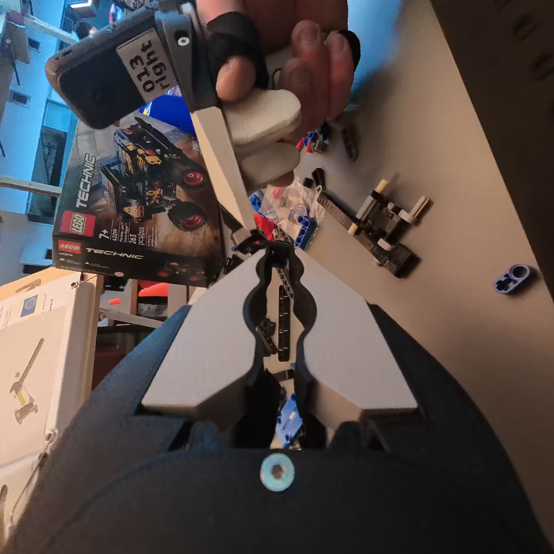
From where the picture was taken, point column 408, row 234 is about 17 centimetres away.
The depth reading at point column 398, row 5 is 19 centimetres.
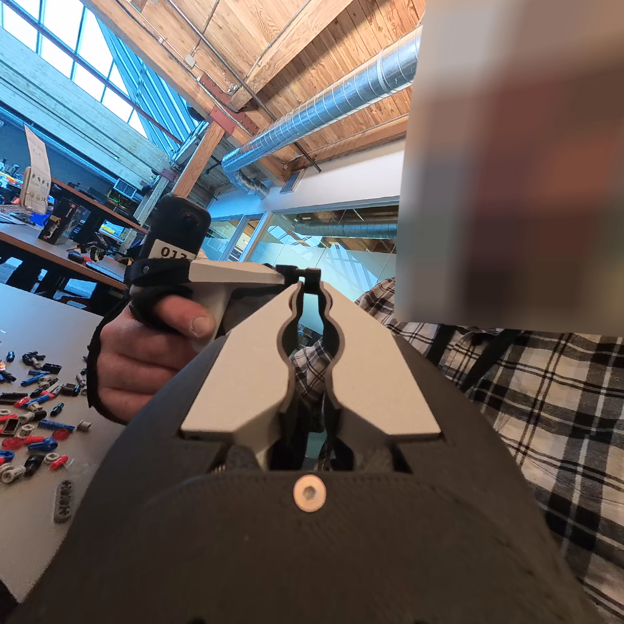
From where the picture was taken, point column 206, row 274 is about 16 centimetres away.
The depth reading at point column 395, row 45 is 166 centimetres.
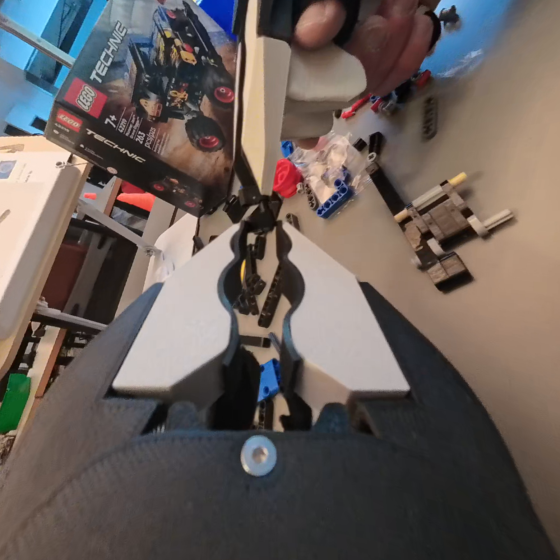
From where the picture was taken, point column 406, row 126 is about 20 centimetres away.
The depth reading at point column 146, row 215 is 192 centimetres.
